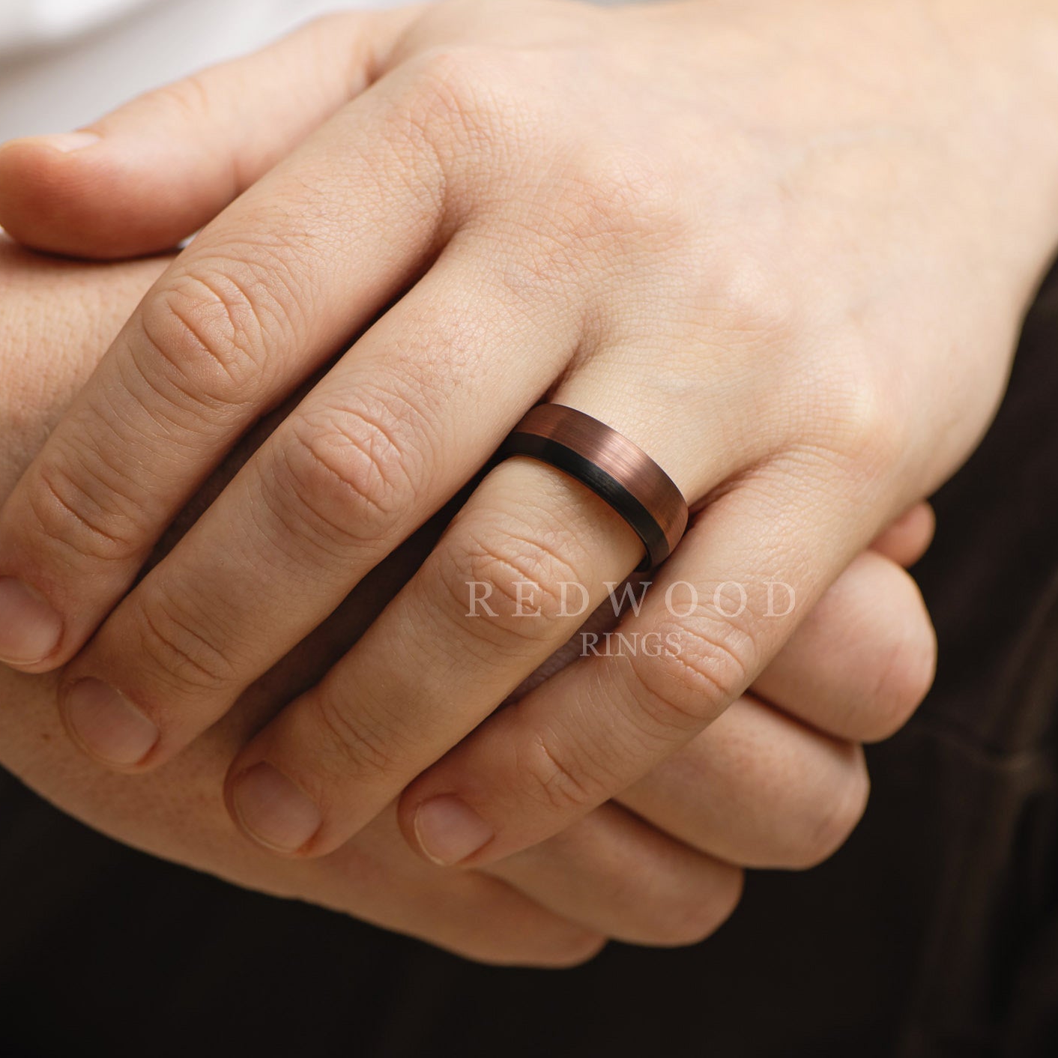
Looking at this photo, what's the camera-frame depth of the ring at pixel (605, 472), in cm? 16.7 centimetres, roughly.
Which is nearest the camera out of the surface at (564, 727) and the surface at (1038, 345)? The surface at (564, 727).
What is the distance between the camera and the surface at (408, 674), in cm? Its depth is about 17.1 centimetres.
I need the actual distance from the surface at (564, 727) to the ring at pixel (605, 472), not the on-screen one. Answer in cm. Looks like 3.2 centimetres.
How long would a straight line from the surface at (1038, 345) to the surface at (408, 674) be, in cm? roughly 11.1 centimetres
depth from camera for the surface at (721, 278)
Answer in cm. 18.5 centimetres or so.
